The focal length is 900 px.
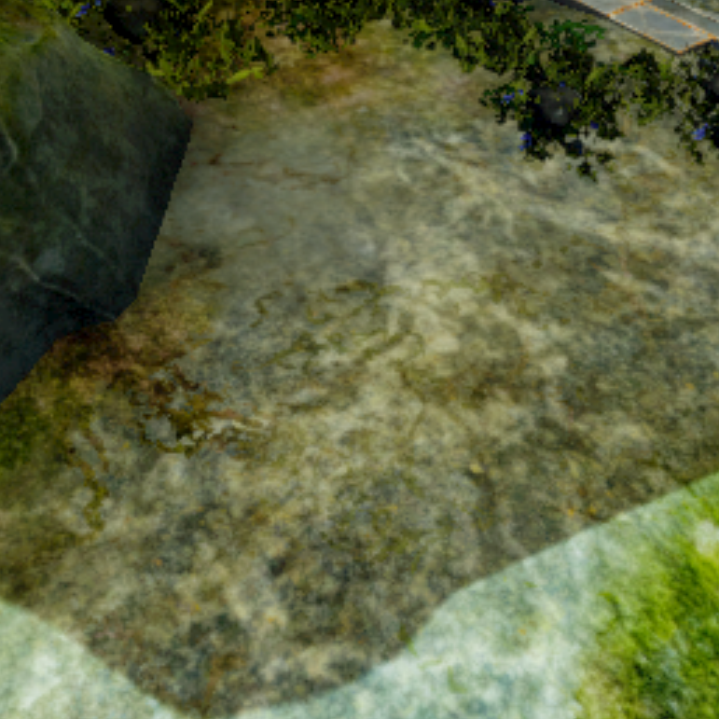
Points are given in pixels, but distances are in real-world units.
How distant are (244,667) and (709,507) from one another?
10.9 feet

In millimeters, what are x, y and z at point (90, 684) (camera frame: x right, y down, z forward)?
(-1467, 1745, 5372)

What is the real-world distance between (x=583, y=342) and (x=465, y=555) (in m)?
2.23

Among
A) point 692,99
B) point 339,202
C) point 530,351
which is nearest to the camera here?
point 530,351

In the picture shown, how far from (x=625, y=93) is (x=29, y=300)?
6611 millimetres

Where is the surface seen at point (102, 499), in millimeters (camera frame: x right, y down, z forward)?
(-1660, 862, 6149)

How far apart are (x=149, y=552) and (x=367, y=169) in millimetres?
4400

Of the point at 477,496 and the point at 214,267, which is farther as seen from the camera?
the point at 214,267

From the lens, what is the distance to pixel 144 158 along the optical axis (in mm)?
7970

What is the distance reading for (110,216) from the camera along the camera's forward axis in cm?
720

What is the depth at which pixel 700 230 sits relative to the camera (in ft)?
27.0

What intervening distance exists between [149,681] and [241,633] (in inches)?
21.8

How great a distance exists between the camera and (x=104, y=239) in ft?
23.2

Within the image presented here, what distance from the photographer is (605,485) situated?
6407mm

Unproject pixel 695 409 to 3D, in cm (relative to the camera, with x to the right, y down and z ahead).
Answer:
(261, 35, 689)

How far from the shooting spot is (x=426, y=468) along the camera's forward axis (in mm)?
6418

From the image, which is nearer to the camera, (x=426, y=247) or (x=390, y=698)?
(x=390, y=698)

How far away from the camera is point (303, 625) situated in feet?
18.5

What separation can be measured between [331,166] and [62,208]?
294 cm

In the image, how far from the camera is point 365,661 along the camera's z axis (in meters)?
5.51

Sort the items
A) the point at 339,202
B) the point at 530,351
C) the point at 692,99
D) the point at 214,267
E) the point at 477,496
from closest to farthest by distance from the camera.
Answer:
the point at 477,496
the point at 530,351
the point at 214,267
the point at 339,202
the point at 692,99

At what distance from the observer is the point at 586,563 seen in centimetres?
600

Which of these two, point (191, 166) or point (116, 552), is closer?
point (116, 552)
